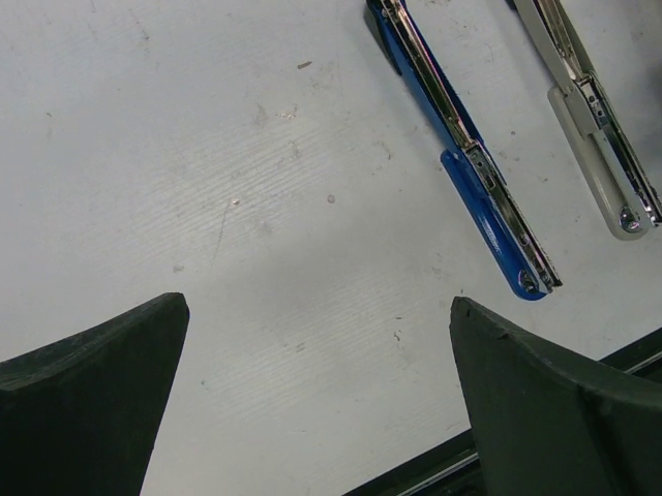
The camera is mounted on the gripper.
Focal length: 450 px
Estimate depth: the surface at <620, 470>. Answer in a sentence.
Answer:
I'd estimate 2.4 in.
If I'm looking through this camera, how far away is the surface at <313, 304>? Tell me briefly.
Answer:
Roughly 14.9 in from the viewpoint.
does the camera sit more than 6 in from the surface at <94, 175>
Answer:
yes
